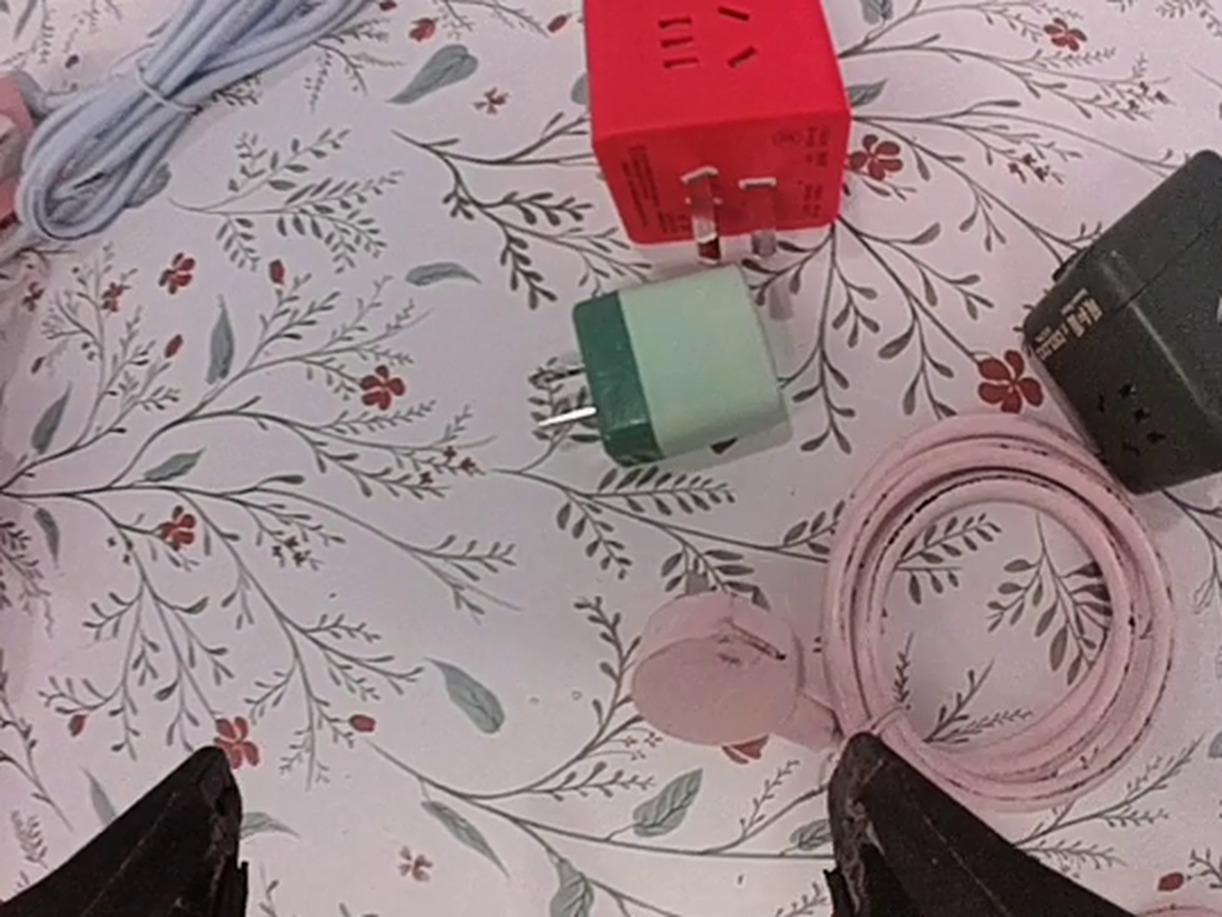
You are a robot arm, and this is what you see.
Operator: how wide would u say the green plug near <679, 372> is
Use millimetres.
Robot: Approximately 44 millimetres.
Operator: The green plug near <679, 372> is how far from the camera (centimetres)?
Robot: The green plug near <679, 372> sits about 18.0 centimetres away.
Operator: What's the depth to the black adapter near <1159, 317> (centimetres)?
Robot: Approximately 12.2 centimetres.
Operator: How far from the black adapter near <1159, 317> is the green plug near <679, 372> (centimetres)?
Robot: Around 11.1 centimetres.
